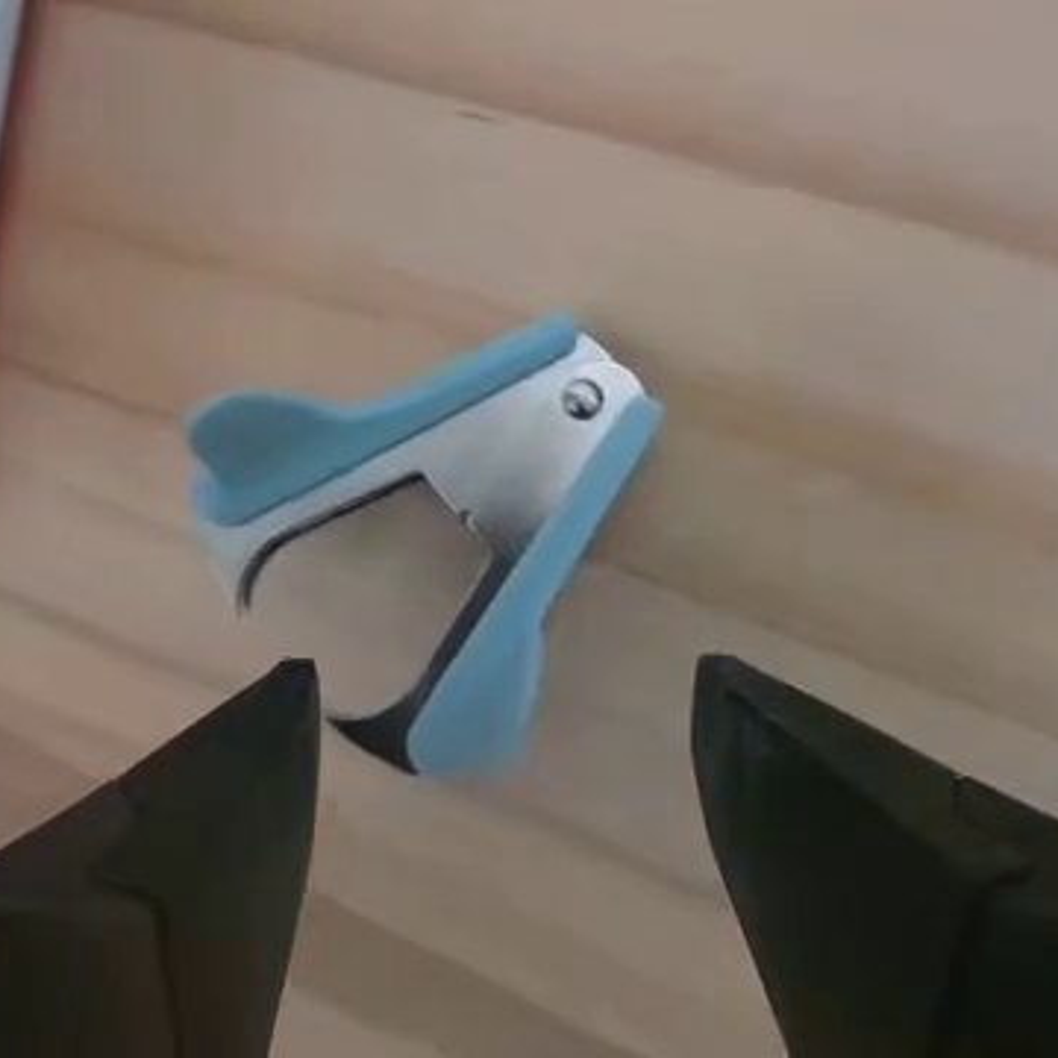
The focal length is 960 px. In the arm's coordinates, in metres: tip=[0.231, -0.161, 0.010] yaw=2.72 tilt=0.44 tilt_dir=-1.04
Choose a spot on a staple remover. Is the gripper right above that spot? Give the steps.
Staple remover: pixel (506, 451)
Going straight down, the gripper lands at: (515, 697)
Error right in the picture ≈ -0.002 m
Error up in the picture ≈ 0.027 m
Picture right, in the arm's axes = (cos(yaw), sin(yaw)) = (cos(2.72), sin(2.72)) = (-0.912, 0.409)
Picture up, in the arm's axes = (-sin(yaw), cos(yaw)) = (-0.409, -0.912)
Move = error right × picture right + error up × picture up = -0.002 × (-0.912, 0.409) + 0.027 × (-0.409, -0.912) = (-0.009, -0.025) m
Goal = tip + move = (0.231, -0.161) + (-0.009, -0.025) = (0.222, -0.186) m
Distance to move = √((-0.009)² + (-0.025)²) = 0.027 m
Lined up (within 0.02 m)? 0.027 ≥ 0.02, so no
